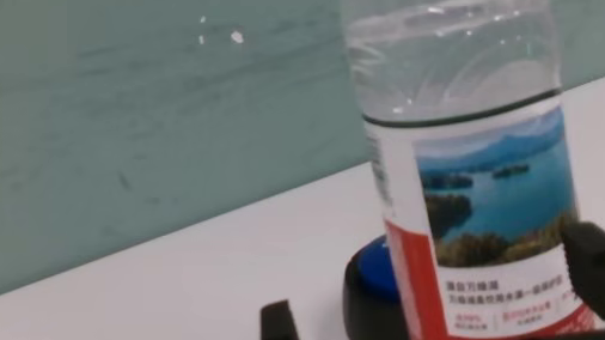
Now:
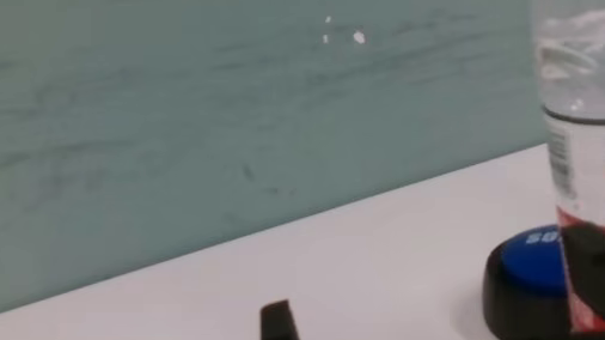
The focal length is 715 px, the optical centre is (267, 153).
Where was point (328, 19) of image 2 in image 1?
[202, 20]
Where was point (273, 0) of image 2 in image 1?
[141, 1]
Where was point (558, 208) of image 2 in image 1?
[383, 216]
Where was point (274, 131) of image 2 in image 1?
[150, 138]
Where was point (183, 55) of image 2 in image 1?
[45, 61]
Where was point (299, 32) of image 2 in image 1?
[172, 35]
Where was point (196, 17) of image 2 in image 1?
[57, 20]
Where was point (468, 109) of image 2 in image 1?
[353, 110]
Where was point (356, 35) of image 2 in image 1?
[234, 35]
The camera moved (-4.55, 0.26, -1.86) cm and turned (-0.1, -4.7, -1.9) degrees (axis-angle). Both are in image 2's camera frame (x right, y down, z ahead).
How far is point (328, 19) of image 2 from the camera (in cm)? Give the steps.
Match in image 1: (202, 20)
Lens distortion: small
Without the rotation = (202, 20) rotated by (0.1, 4.7, 1.9) degrees = (265, 18)
Parallax in x = 265 - 328 = -63 px
Pixels from centre = 265 - 267 = -2 px
Depth = (focal length * move right - pixels from centre * move ahead) / parallax = (715 * (-4.55) - (-2) * (-1.86)) / (-63) = (-3253.25 - 3.72) / (-63) = -3256.97 / (-63) = 51.7 cm
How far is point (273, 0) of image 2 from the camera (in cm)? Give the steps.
Match in image 1: (141, 1)
Lens distortion: small
Without the rotation = (141, 1) rotated by (0.1, 4.7, 1.9) degrees = (206, -2)
Parallax in x = 206 - 273 = -67 px
Pixels from centre = 206 - 267 = -61 px
Depth = (focal length * move right - pixels from centre * move ahead) / parallax = (715 * (-4.55) - (-61) * (-1.86)) / (-67) = (-3253.25 - 113.46) / (-67) = -3366.71 / (-67) = 50.2 cm
